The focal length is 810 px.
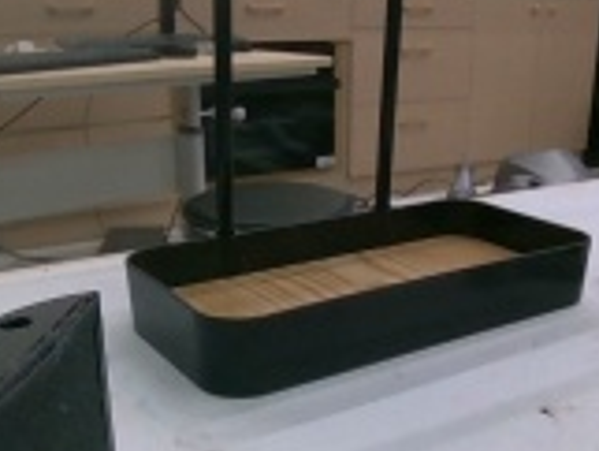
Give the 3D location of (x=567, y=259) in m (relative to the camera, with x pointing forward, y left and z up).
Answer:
(0.355, -0.120, -0.015)

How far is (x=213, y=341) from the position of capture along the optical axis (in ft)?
0.917

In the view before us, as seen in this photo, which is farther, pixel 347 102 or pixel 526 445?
pixel 347 102

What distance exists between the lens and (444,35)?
3165 millimetres

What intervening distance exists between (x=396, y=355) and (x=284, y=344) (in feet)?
0.177

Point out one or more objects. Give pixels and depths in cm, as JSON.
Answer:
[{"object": "black tray", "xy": [366, 300], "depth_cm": 29.9}]

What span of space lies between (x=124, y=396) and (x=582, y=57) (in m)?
3.594

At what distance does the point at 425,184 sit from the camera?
10.731 ft

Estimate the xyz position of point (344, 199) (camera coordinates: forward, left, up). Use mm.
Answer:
(1473, -83, 45)

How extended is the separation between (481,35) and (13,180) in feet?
6.738

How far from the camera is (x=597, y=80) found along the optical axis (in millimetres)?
3631

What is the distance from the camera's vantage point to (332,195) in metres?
1.513

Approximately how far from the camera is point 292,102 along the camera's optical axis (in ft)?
9.540

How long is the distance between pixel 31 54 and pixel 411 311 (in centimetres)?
138.9

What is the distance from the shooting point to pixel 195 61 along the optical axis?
1.681 meters

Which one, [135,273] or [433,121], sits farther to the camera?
[433,121]

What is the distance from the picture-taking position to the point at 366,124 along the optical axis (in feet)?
10.091

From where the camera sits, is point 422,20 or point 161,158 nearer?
point 161,158
